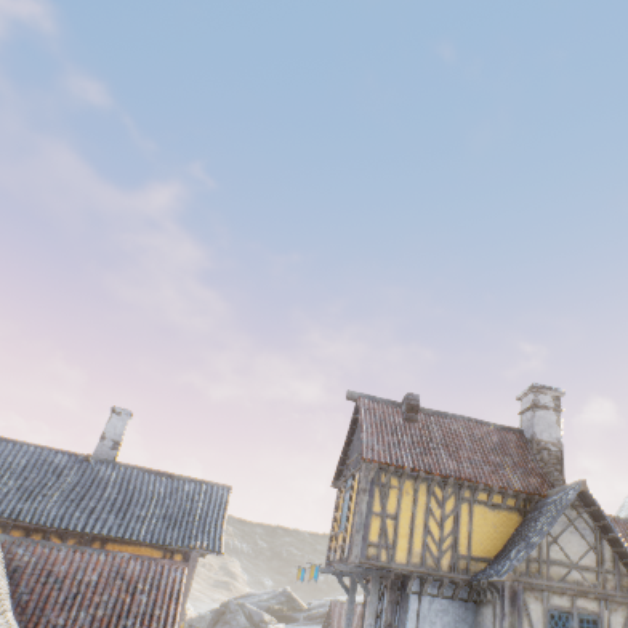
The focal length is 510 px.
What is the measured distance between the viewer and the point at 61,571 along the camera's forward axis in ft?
51.2

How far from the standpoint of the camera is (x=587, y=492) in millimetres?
13865

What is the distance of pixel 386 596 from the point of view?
48.8 feet

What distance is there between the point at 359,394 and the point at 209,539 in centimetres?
869

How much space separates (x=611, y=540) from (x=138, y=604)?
14272 mm

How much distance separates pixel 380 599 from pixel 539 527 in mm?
6204

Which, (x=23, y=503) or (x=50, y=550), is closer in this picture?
(x=50, y=550)

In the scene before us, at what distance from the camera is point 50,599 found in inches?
580

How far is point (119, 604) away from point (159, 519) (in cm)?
576

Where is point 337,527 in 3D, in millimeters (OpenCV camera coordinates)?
(888, 7757, 17439)

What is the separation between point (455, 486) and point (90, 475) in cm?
1490

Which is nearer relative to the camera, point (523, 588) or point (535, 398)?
point (523, 588)

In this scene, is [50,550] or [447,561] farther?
[50,550]

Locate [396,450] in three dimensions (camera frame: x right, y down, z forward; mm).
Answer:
(2775, 4698, 16232)

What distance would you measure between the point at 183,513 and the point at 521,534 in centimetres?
1384

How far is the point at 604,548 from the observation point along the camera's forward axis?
1365cm

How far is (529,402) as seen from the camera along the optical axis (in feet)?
64.3

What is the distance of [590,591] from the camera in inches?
511

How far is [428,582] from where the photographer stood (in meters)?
14.5

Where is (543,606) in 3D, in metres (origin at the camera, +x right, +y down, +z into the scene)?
(6.41, 8.29, 12.77)

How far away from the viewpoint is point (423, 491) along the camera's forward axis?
15.7m

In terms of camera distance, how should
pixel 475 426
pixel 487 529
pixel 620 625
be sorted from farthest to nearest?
1. pixel 475 426
2. pixel 487 529
3. pixel 620 625

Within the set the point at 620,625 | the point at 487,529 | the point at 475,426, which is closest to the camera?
the point at 620,625
